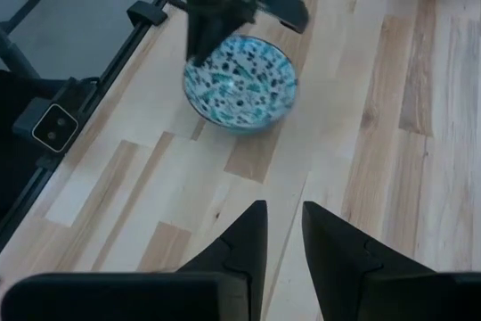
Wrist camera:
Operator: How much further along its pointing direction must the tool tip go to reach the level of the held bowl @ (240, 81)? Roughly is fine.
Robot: 26 cm
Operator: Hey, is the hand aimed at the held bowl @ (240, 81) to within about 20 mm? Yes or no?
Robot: No
